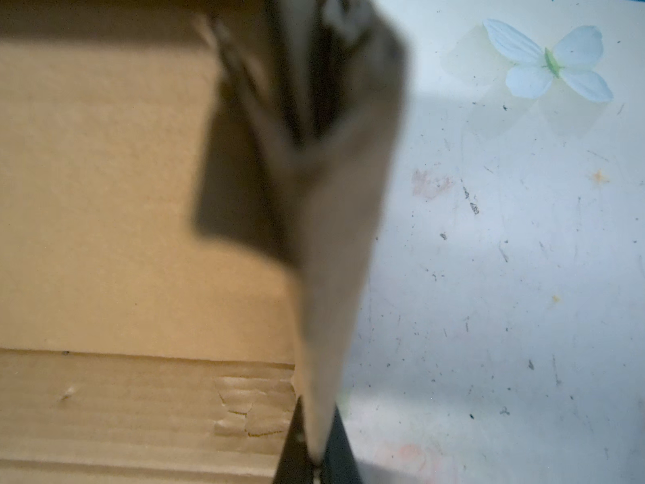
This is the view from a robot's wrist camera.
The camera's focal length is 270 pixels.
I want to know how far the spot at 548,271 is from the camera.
7.7 inches
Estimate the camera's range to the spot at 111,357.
6.1 inches
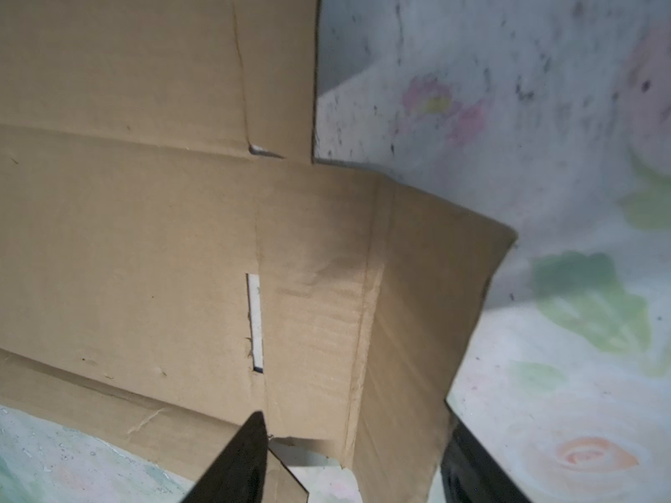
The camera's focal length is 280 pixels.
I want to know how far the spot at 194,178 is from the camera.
5.0 inches
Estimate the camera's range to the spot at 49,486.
13.0 inches
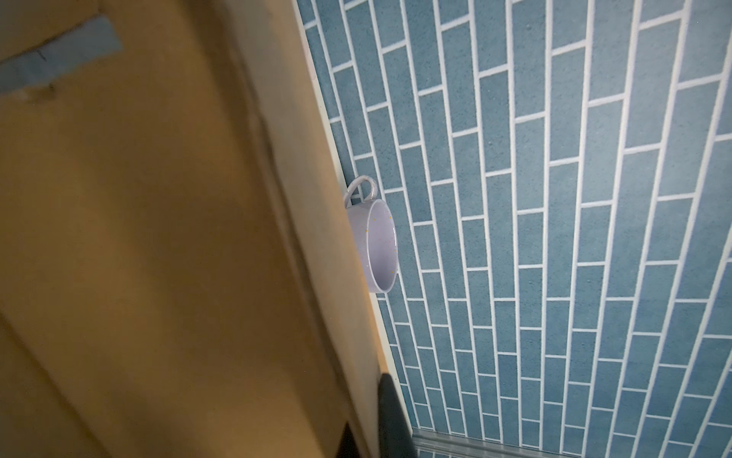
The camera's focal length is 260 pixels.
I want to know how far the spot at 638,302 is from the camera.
16.0 inches
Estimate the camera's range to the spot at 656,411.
18.8 inches
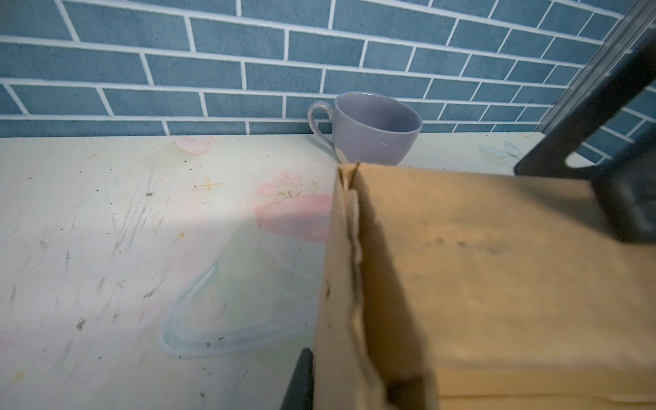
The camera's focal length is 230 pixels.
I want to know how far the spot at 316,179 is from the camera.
12.6 inches
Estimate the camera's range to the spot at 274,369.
6.5 inches
